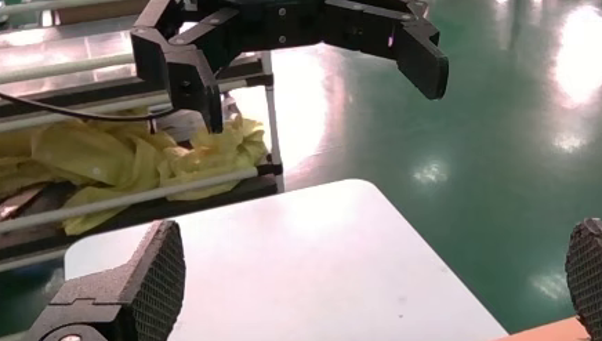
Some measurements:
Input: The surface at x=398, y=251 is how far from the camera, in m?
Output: 0.901 metres
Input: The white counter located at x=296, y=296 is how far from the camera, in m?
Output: 0.831 metres
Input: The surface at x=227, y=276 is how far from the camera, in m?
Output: 0.880 metres
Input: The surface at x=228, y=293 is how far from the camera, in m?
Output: 0.847 metres
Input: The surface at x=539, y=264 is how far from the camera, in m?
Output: 1.993 metres
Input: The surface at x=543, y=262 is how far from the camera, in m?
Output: 1.992 metres
